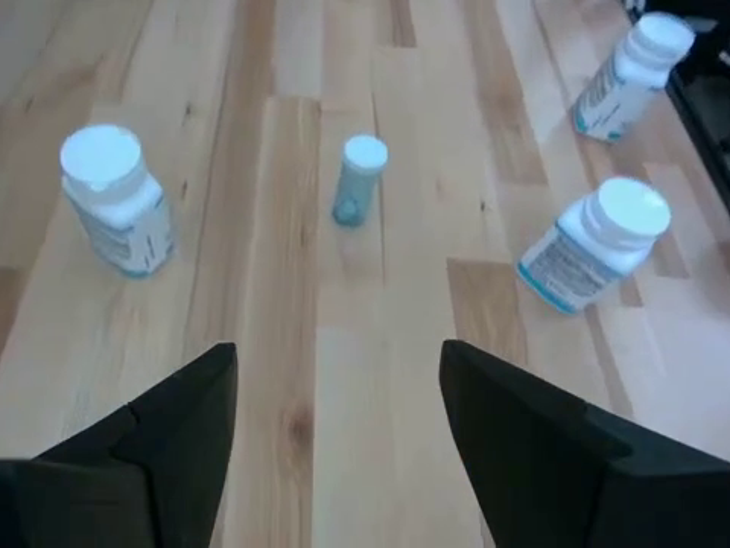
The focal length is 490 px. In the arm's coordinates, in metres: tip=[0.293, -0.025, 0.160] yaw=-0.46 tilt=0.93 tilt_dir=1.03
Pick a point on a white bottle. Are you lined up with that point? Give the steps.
White bottle: at (595, 245)
Where the gripper would land if it went straight down: (281, 494)
Gap right in the picture ≈ 0.166 m
Gap up in the picture ≈ 0.118 m
Picture right, in the arm's axes = (cos(yaw), sin(yaw)) = (cos(-0.46), sin(-0.46)) = (0.896, -0.444)
Picture up, in the arm's axes = (-sin(yaw), cos(yaw)) = (0.444, 0.896)
Move = gap right × picture right + gap up × picture up = 0.166 × (0.896, -0.444) + 0.118 × (0.444, 0.896) = (0.201, 0.032) m
Goal = tip + move = (0.293, -0.025) + (0.201, 0.032) = (0.494, 0.007) m
Distance to move = √(0.201² + 0.032²) = 0.204 m
Lined up (within 0.02 m)? 0.204 ≥ 0.02, so no
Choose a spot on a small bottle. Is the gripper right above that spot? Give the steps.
Small bottle: at (628, 82)
Where the gripper would land if it went straight down: (281, 494)
Gap right in the picture ≈ 0.247 m
Gap up in the picture ≈ 0.272 m
Picture right, in the arm's axes = (cos(yaw), sin(yaw)) = (cos(-0.46), sin(-0.46)) = (0.896, -0.444)
Picture up, in the arm's axes = (-sin(yaw), cos(yaw)) = (0.444, 0.896)
Move = gap right × picture right + gap up × picture up = 0.247 × (0.896, -0.444) + 0.272 × (0.444, 0.896) = (0.342, 0.134) m
Goal = tip + move = (0.293, -0.025) + (0.342, 0.134) = (0.635, 0.109) m
Distance to move = √(0.342² + 0.134²) = 0.367 m
Lined up (within 0.02 m)? 0.367 ≥ 0.02, so no
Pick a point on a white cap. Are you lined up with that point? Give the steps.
White cap: at (101, 154)
Where the gripper would land if it went straight down: (281, 494)
Gap right in the picture ≈ -0.098 m
Gap up in the picture ≈ 0.139 m
Picture right, in the arm's axes = (cos(yaw), sin(yaw)) = (cos(-0.46), sin(-0.46)) = (0.896, -0.444)
Picture up, in the arm's axes = (-sin(yaw), cos(yaw)) = (0.444, 0.896)
Move = gap right × picture right + gap up × picture up = -0.098 × (0.896, -0.444) + 0.139 × (0.444, 0.896) = (-0.026, 0.168) m
Goal = tip + move = (0.293, -0.025) + (-0.026, 0.168) = (0.267, 0.143) m
Distance to move = √((-0.026)² + 0.168²) = 0.170 m
Lined up (within 0.02 m)? 0.170 ≥ 0.02, so no
